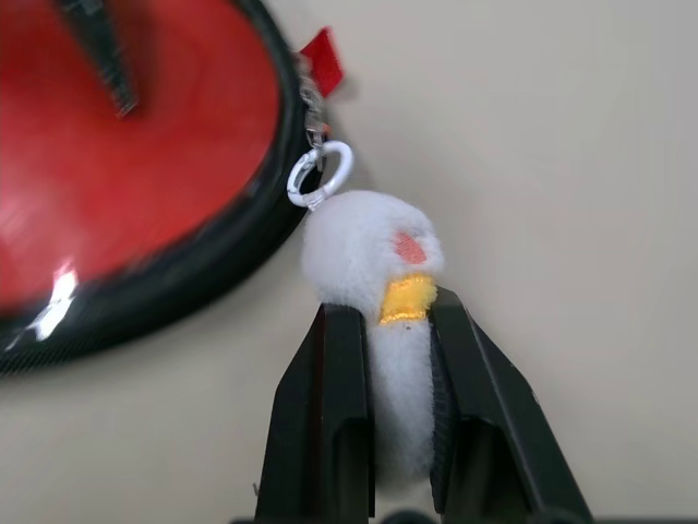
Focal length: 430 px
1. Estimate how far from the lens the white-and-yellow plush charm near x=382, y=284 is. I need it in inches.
3.0 in
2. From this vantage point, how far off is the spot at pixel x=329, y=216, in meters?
0.089 m
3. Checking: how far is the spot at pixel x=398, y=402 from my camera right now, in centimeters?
6.6 cm
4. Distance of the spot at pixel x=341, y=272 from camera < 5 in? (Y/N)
Y
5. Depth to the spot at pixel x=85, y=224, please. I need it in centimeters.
13.6 cm
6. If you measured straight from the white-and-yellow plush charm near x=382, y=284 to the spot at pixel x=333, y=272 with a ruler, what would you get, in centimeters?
1.0 cm
